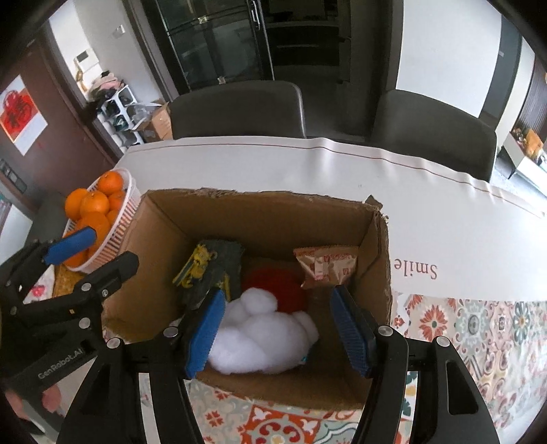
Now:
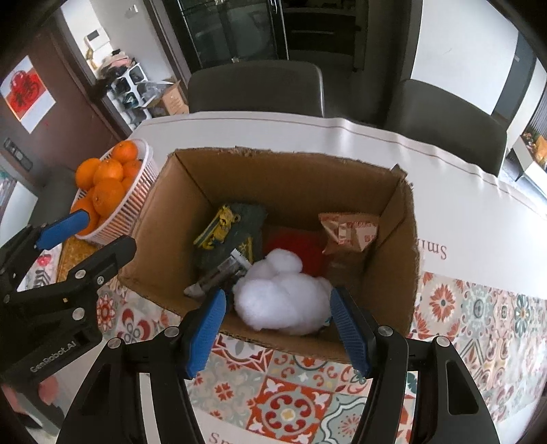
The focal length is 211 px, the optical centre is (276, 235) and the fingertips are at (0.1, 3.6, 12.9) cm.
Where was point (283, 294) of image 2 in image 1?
[252, 339]
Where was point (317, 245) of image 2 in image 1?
[295, 280]
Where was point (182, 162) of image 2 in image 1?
[155, 203]
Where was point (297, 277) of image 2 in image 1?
[271, 317]
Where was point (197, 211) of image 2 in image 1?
[175, 249]
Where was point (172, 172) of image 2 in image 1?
[146, 214]
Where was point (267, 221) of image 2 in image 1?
[247, 255]
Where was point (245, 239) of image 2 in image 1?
[221, 277]
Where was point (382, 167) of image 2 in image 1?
[353, 202]
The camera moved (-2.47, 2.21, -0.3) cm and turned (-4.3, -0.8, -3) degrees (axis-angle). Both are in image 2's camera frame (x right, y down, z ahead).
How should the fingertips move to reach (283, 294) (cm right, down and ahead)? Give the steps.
Match in image 1: (252, 339)
Lens distortion: too large to triangulate
Depth by eye ~ 15.0 cm
Right of the camera = (x - centre x) * depth / focal length = (283 - 276) * 15.0 / 211 = 0.5 cm
Down from the camera = (y - centre y) * depth / focal length = (294 - 235) * 15.0 / 211 = 4.2 cm
From the fingertips = (right, down, depth) - fingertips = (0.5, 4.2, 15.0) - (0.1, 3.6, 12.9) = (0.4, 0.6, 2.1) cm
Between the fingers? no
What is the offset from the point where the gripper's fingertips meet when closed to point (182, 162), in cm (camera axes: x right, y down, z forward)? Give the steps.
Match in image 1: (155, 203)
Lens distortion: too large to triangulate
Depth by eye ~ 20.8 cm
Right of the camera ~ -10.5 cm
Down from the camera ~ -8.1 cm
From the fingertips = (right, down, depth) - fingertips = (-10.5, -8.1, 20.8) - (0.1, 3.6, 12.9) = (-10.6, -11.7, 7.9) cm
Between the fingers? no
